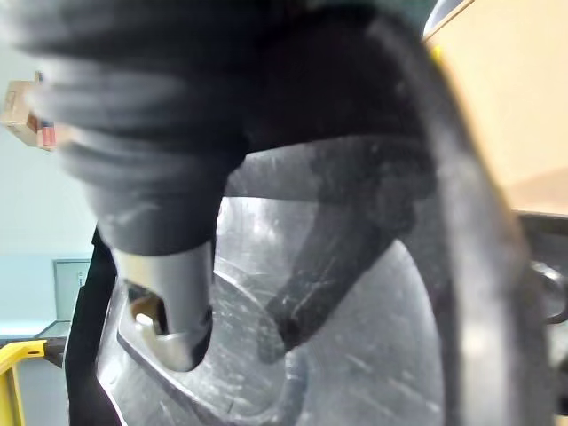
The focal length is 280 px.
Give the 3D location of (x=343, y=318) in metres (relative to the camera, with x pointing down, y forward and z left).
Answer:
(0.031, 0.095, -0.025)

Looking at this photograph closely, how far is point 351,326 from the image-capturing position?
0.306 ft

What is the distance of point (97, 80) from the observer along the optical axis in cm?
4.8

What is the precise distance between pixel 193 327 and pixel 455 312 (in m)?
0.08

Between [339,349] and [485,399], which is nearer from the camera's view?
[485,399]

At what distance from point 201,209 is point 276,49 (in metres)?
0.05

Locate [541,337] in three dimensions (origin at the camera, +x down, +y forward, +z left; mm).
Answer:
(28, 69, -68)

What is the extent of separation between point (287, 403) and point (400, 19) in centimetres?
13.1

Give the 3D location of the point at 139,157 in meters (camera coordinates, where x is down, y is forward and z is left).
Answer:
(-0.014, 0.055, 0.026)

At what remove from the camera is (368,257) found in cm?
9.5

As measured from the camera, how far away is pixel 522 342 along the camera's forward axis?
2.57 inches

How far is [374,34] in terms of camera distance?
0.07m

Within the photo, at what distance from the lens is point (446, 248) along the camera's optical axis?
0.08 m

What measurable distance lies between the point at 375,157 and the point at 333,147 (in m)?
0.02

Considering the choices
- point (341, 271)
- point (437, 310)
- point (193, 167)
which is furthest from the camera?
point (341, 271)

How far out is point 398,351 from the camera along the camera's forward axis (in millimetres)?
82

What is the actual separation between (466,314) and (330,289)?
4.0cm

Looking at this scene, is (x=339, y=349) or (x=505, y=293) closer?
(x=505, y=293)

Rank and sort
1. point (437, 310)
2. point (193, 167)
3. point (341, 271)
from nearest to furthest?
point (193, 167) → point (437, 310) → point (341, 271)

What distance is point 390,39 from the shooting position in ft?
0.25

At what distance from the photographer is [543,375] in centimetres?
6.2

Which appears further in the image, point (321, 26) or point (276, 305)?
point (276, 305)

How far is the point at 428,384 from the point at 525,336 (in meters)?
0.03
